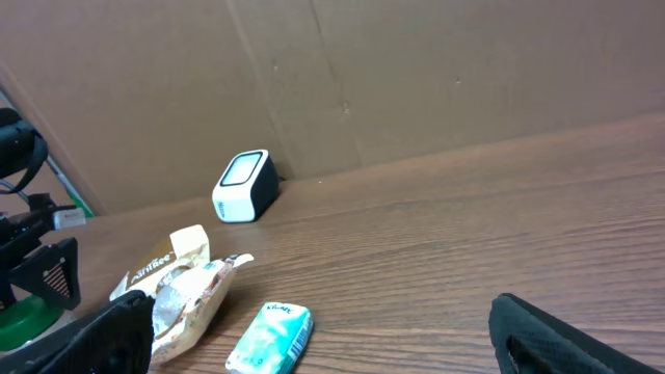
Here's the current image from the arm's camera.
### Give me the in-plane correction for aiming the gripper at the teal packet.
Left by 5.5 cm, then down by 18.1 cm.

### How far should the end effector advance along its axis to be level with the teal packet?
13.2 cm.

